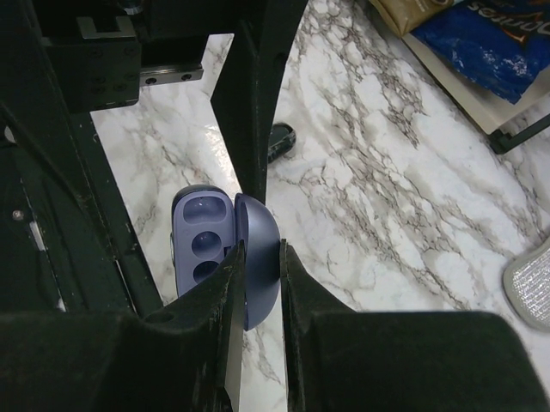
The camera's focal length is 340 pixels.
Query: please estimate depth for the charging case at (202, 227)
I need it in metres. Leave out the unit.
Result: 0.147
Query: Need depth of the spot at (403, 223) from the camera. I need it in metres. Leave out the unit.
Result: 0.430
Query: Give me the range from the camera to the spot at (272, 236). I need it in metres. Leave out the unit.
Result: 0.140
